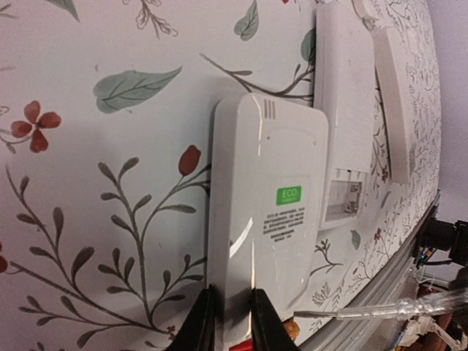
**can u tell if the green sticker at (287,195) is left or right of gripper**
Right

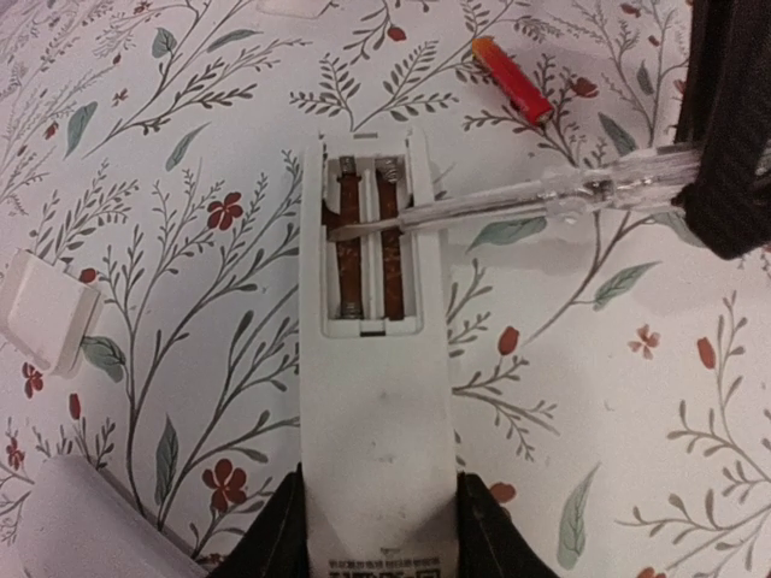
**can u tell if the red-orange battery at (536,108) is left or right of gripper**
Right

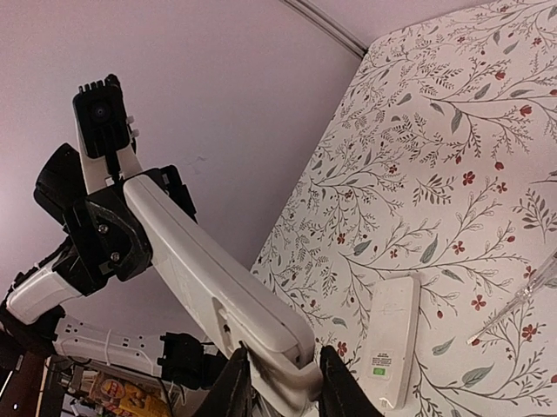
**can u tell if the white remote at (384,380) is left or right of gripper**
Right

